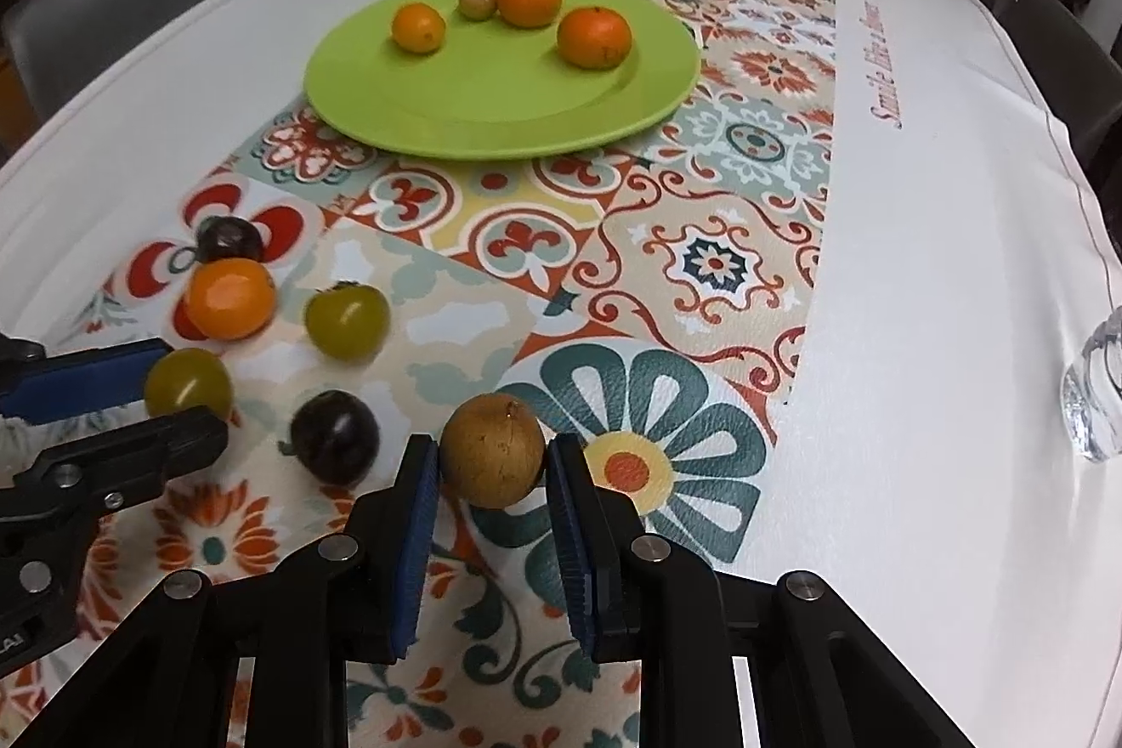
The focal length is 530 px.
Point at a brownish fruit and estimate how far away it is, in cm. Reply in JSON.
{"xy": [491, 449], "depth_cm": 11.2}
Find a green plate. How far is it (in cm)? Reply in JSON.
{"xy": [495, 92], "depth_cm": 25.7}
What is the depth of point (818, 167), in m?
0.22
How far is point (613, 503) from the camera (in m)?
0.09
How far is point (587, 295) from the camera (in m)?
0.19
